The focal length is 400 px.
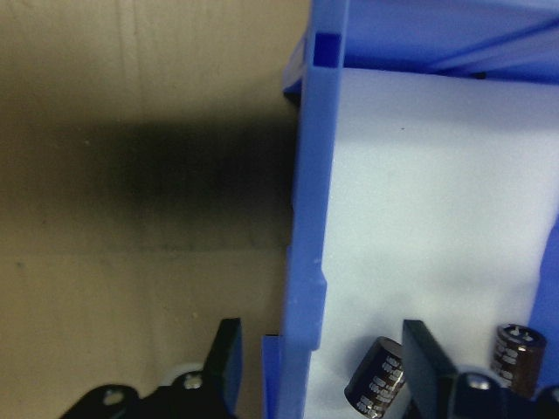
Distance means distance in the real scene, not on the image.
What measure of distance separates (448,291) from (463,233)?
4.5 cm

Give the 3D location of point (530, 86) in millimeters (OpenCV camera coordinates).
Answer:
(163, -81, 266)

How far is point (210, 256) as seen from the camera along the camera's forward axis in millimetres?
282

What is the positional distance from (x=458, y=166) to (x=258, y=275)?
0.156 meters

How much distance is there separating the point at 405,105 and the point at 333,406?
9.00 inches

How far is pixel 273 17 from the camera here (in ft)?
0.818

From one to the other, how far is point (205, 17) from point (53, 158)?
132 millimetres

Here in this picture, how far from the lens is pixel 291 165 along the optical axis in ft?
0.888

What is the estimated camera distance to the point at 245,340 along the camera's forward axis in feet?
0.976

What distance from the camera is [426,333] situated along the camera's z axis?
13.5cm

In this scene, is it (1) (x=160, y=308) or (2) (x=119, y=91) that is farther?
(1) (x=160, y=308)

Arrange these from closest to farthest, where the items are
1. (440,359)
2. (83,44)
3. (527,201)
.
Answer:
(440,359), (83,44), (527,201)

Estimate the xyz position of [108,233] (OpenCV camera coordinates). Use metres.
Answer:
(-0.118, 0.016, 0.274)

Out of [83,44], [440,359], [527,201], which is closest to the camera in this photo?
[440,359]

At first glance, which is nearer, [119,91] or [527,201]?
[119,91]

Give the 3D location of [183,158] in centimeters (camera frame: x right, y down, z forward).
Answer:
(-6.5, -3.4, 26.5)

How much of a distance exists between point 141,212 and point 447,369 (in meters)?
0.217

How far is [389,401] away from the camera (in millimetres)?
273

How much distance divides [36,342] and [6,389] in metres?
0.047

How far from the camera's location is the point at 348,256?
28.4 cm

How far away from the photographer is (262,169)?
0.887ft

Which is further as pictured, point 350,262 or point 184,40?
point 350,262

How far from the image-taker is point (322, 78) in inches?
5.11
